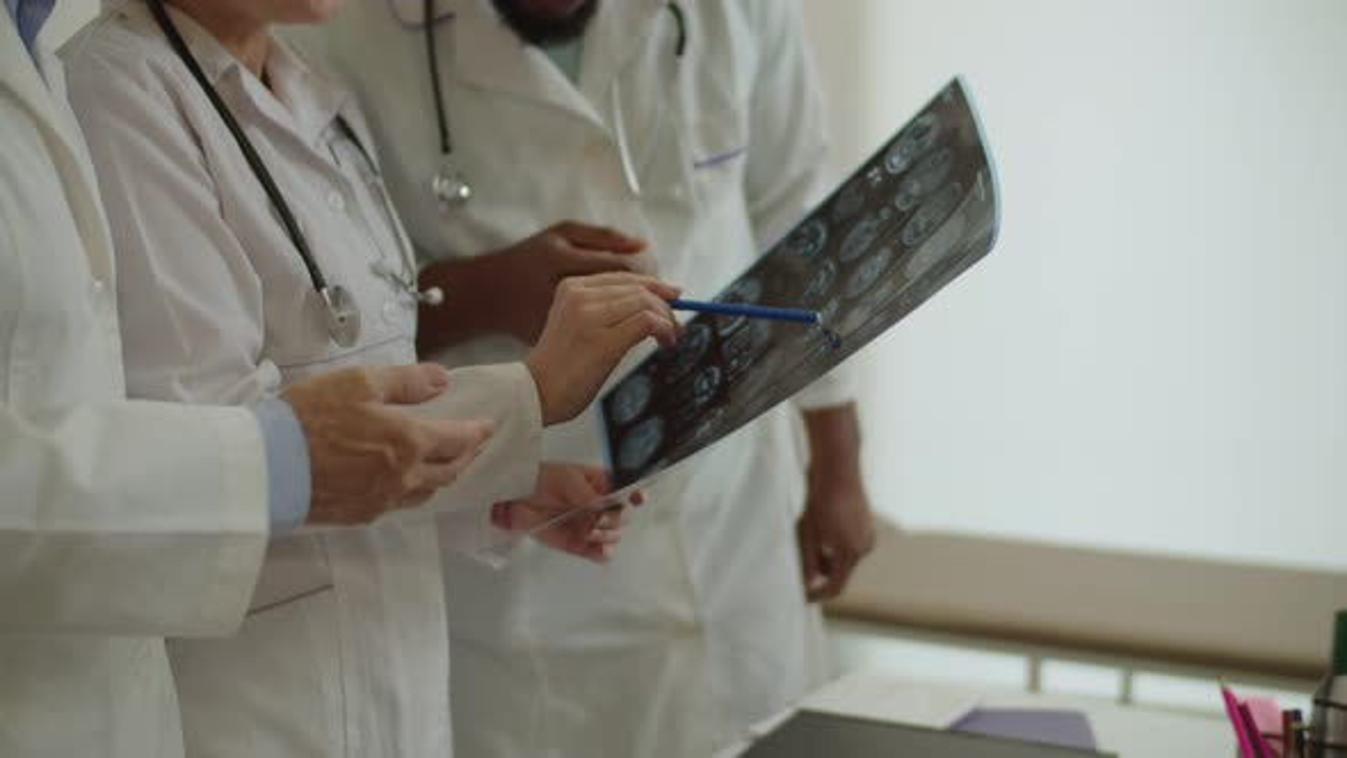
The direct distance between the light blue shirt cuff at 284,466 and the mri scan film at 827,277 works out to 0.40 metres.
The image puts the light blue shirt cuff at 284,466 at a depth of 1.23 metres.
